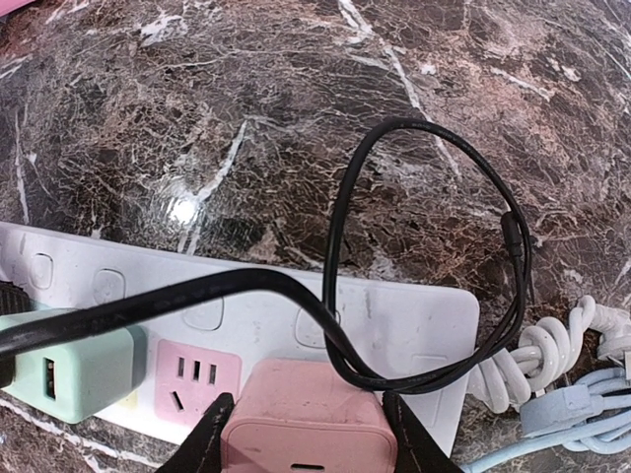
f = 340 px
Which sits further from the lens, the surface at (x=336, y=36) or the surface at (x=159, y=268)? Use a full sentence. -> Of the surface at (x=159, y=268) and the surface at (x=336, y=36), the more remote from the camera is the surface at (x=336, y=36).
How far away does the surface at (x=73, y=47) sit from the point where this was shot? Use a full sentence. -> The camera's distance to the surface at (x=73, y=47) comes out to 167 mm.
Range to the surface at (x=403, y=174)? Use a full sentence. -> The camera's distance to the surface at (x=403, y=174) comes out to 151 mm.
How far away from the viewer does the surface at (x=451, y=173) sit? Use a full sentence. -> The picture puts the surface at (x=451, y=173) at a depth of 150 mm.
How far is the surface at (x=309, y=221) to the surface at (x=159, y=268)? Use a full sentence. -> The estimated distance from the surface at (x=159, y=268) to the surface at (x=309, y=221) is 67 mm.
